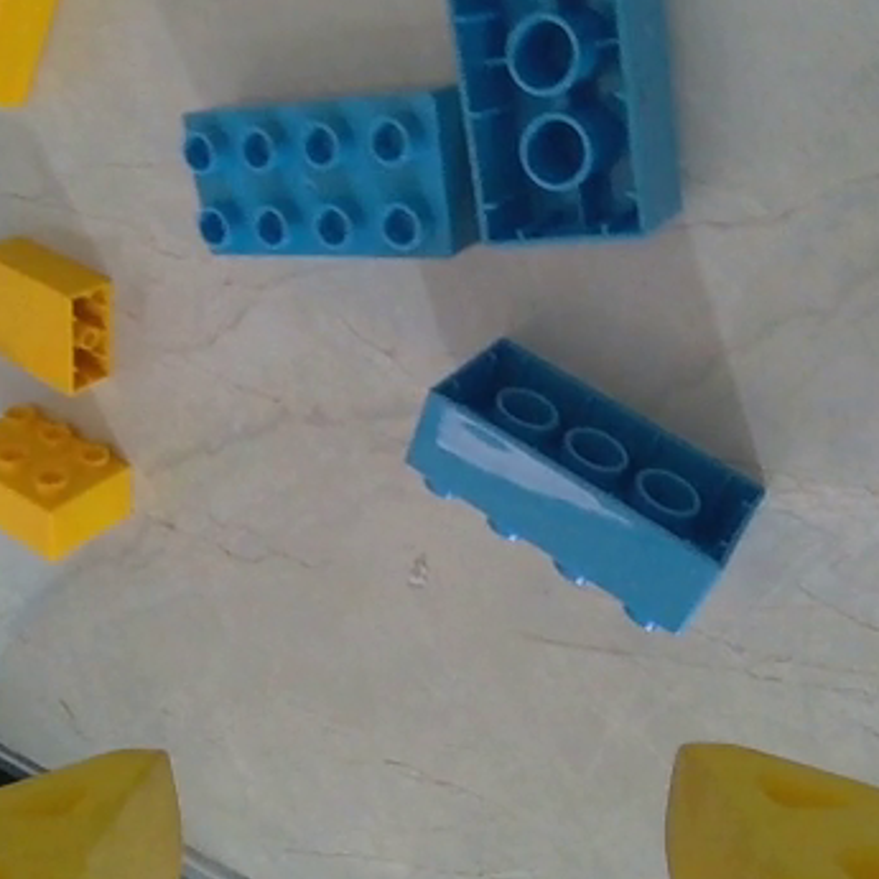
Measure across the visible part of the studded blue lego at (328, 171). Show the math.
Actual span ≈ 3.0 cm
Edges: (322, 101), (336, 253)
Span in the image = √((336 − 322)² + (253 − 101)²) = 153 px
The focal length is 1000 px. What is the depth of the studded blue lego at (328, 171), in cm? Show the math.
Depth = focal length × actual span / span in the image = 1000 × 3.0 / 153 = 19.6 cm
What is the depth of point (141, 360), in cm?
28.3
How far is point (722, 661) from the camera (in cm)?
22.0
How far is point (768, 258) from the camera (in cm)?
18.1
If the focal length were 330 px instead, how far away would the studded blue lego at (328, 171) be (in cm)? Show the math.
Depth = focal length × actual span / span in the image = 330 × 3.0 / 153 = 6.5 cm
